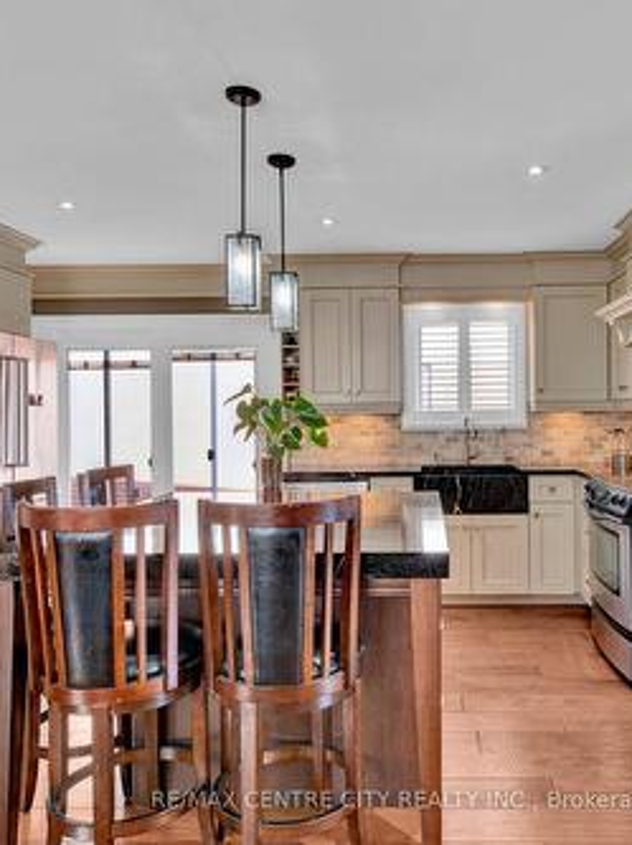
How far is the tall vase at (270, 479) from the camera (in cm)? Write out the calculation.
Endpoints: (269, 454), (269, 503)
True size: about 18.6 cm
Apparent size = 503 - 454 = 49 px
Focal length: about 740 px
Depth = focal length * true size / apparent size = 740 * 18.6 / 49 = 280.9 cm
